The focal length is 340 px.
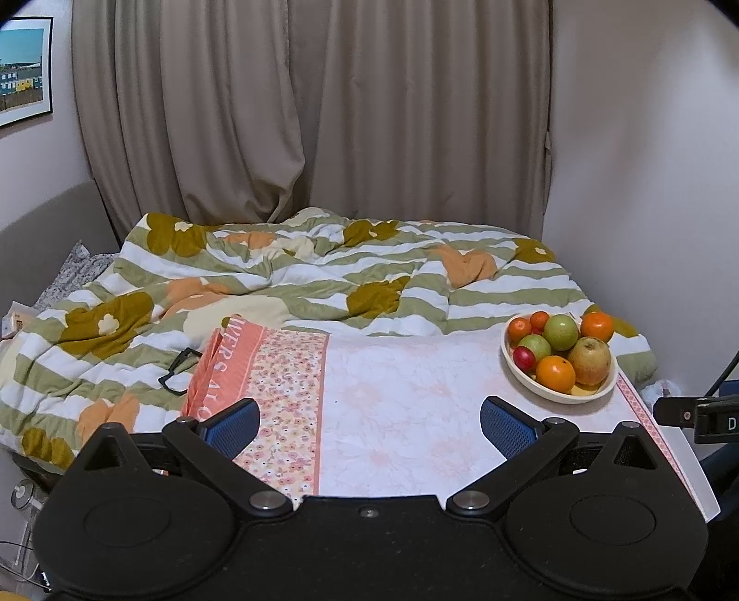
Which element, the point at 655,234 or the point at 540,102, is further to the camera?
the point at 540,102

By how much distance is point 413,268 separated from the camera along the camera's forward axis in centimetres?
105.9

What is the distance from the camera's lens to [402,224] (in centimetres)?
134.6

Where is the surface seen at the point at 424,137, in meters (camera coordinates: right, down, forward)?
(0.228, -0.787, 1.313)

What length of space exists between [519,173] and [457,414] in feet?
4.659

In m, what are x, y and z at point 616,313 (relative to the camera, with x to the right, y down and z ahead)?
(0.861, -0.030, 0.990)

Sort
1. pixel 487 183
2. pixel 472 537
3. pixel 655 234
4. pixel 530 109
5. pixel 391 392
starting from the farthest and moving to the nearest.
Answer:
1. pixel 487 183
2. pixel 530 109
3. pixel 655 234
4. pixel 391 392
5. pixel 472 537

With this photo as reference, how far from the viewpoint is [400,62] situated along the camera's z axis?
113.3 centimetres

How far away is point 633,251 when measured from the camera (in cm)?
86.9

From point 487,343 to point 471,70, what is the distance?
1253 millimetres

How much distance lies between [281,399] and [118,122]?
1551 millimetres

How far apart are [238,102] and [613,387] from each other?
4.808 ft

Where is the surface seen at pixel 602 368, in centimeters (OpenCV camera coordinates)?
(33.0, 6.5, 40.8)

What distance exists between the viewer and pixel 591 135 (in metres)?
0.956

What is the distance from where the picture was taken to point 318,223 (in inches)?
52.27

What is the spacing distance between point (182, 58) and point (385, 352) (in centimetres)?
141.8

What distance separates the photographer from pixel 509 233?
137.5cm

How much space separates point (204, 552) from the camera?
0.043 m

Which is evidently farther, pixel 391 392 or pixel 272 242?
pixel 272 242

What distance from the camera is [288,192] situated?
1334 millimetres

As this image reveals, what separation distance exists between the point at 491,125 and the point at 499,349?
1264 millimetres

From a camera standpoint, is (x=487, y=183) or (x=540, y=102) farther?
(x=487, y=183)

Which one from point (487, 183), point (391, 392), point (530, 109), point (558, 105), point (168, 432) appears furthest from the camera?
point (487, 183)
